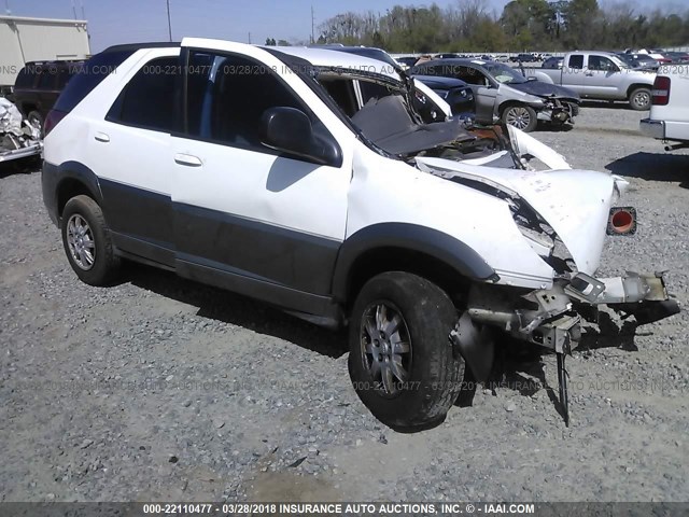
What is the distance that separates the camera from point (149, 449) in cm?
320

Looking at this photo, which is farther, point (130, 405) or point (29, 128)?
point (29, 128)

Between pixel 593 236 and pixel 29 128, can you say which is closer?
pixel 593 236

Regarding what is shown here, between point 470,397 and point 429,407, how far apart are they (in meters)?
0.57

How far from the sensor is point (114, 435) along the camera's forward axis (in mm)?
3314

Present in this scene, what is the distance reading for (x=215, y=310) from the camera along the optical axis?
4773 millimetres

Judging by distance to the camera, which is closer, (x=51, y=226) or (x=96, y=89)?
(x=96, y=89)

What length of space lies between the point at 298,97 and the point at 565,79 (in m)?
19.6

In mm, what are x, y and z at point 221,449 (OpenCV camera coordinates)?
(-628, 974, 3199)

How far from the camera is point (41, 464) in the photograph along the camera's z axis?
122 inches

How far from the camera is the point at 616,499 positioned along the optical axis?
281 centimetres

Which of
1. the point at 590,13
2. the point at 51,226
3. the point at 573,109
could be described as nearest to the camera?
the point at 51,226

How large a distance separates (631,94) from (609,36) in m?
41.6

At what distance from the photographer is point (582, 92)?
20.6 m

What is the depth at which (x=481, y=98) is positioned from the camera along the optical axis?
14992 mm

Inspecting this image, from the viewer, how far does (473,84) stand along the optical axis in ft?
50.6

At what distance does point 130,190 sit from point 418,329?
8.16 ft

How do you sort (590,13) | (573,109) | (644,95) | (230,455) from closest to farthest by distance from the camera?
(230,455), (573,109), (644,95), (590,13)

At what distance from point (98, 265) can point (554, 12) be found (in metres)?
77.4

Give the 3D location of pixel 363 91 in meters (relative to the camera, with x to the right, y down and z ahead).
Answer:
(0.14, -1.24, 4.65)

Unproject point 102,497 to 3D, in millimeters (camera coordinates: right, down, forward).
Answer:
(-1108, 1094, 2879)

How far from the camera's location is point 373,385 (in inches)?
134

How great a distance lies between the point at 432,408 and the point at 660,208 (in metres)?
5.65
